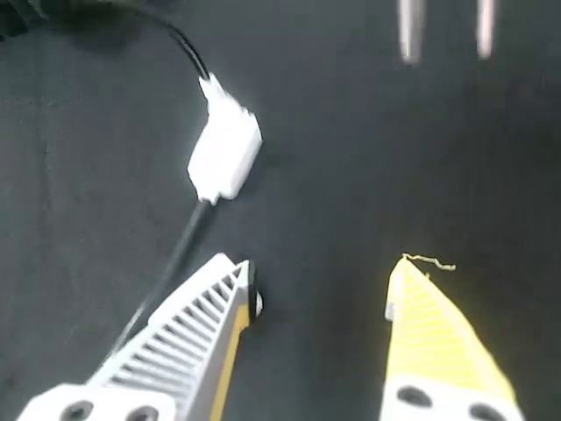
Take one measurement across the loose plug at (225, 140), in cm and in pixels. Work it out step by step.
True size ≈ 3.9 cm
Opposite edges: (199, 137), (261, 145)
Apparent size = √((261 − 199)² + (145 − 137)²) = 63 px
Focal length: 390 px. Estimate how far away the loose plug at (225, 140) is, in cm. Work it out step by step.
Distance = focal length × true size ÷ apparent size = 390 × 3.9 ÷ 63 = 24.1 cm
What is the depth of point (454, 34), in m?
0.280
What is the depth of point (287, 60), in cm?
29.5
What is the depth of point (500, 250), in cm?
19.7
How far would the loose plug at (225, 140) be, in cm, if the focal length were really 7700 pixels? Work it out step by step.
Distance = focal length × true size ÷ apparent size = 7700 × 3.9 ÷ 63 = 476.7 cm
